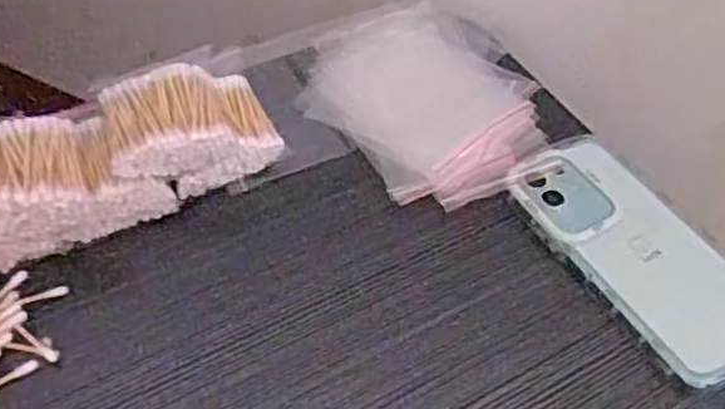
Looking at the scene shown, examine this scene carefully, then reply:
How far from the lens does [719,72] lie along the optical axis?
0.505 m

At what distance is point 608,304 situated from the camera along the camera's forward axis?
1.314ft

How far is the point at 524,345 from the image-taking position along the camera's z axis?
1.332 feet

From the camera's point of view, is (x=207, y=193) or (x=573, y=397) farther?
(x=207, y=193)

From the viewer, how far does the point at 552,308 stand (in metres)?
0.413

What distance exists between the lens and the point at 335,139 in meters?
0.488

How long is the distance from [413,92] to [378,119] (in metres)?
0.030

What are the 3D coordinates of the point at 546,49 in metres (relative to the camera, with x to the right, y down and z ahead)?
(0.138, -0.117, 0.559)

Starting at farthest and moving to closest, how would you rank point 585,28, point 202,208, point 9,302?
point 585,28
point 202,208
point 9,302

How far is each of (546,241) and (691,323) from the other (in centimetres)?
9.1

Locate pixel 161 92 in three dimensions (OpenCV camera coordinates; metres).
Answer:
(-0.118, -0.067, 0.460)

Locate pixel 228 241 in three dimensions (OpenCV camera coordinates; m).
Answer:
(-0.078, 0.021, 0.454)

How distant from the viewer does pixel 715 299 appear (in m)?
0.392

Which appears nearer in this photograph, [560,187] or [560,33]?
[560,187]

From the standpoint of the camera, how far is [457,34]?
1.779 ft

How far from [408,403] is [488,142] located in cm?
16.4

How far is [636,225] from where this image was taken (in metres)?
0.427

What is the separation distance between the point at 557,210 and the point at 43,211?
0.282 metres

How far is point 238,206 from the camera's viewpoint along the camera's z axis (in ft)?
1.534

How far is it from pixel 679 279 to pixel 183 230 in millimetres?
284

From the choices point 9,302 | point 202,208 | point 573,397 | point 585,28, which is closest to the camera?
point 573,397

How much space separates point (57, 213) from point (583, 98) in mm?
369
